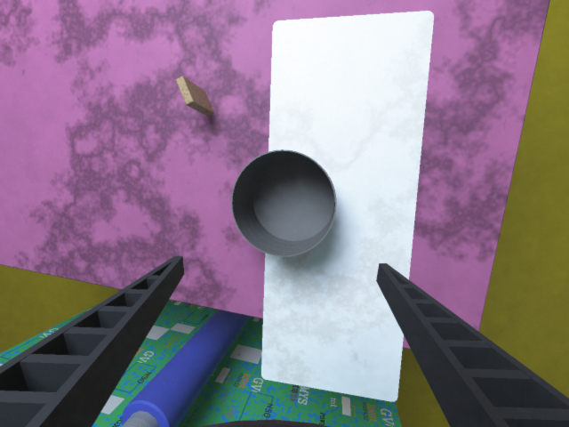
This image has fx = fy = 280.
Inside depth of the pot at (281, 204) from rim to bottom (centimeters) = 7.7
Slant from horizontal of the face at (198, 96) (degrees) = 90
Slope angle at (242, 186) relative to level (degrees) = 89
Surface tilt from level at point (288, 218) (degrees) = 0
